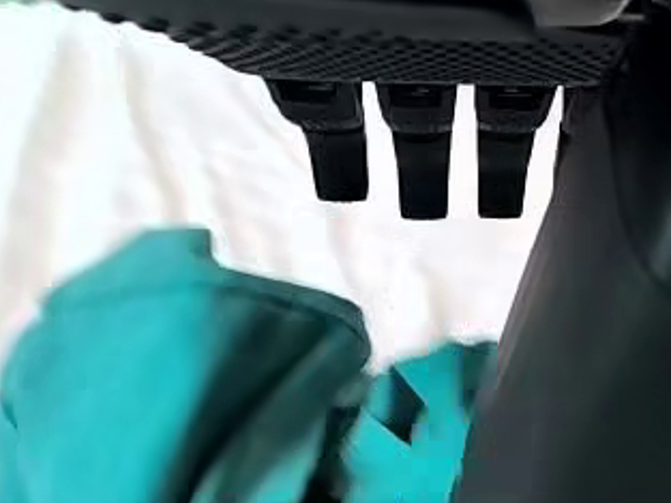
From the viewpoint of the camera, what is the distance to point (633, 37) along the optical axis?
2.36 inches

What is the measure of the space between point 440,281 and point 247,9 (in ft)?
1.11

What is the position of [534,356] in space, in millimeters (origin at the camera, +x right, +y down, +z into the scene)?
(20, 11, 65)

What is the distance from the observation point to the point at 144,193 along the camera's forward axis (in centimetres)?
45.5

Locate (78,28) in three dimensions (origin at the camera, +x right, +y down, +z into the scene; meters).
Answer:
(-0.270, -0.244, 0.781)

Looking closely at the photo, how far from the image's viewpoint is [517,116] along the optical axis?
0.412ft

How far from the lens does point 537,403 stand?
0.07 m

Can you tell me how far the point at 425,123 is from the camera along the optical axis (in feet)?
0.50

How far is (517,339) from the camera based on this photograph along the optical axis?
6.8 centimetres

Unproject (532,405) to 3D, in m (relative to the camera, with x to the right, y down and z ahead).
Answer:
(0.020, 0.016, 0.065)

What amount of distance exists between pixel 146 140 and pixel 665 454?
51.2 centimetres

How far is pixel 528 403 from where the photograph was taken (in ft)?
0.22

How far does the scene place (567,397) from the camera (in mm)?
60

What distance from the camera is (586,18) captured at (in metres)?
0.06

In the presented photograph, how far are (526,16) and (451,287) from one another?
334 millimetres
